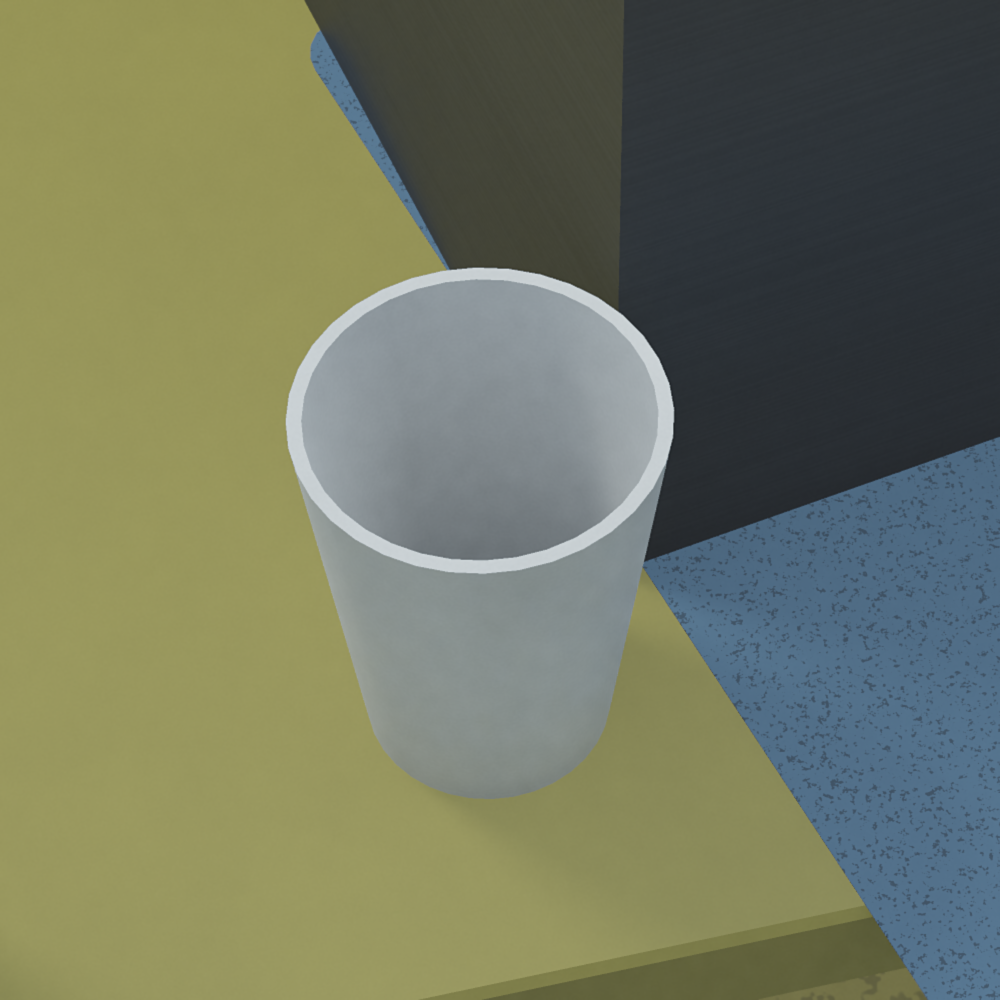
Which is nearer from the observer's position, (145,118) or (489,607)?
(489,607)

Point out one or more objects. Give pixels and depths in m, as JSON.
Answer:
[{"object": "cup", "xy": [482, 472], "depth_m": 0.756}]

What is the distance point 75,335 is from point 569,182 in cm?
16.4

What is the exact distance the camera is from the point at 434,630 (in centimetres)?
69.4

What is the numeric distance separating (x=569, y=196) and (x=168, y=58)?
0.198 metres

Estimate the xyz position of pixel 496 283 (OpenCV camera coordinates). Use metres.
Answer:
(-0.001, -0.044, 0.716)

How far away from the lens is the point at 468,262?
827 millimetres

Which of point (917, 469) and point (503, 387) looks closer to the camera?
point (503, 387)

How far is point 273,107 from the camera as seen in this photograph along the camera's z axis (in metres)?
0.880

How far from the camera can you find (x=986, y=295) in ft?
2.521

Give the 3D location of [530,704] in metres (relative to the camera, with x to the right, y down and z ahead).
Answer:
(0.006, 0.042, 0.723)

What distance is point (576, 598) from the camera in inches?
27.21

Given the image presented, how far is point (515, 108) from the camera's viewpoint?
744 mm

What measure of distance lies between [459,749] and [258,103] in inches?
8.44

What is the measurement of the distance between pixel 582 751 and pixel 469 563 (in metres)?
0.098

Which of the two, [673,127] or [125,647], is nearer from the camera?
[673,127]

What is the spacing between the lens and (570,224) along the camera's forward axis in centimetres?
73.2

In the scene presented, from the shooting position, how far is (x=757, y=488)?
2.593 feet
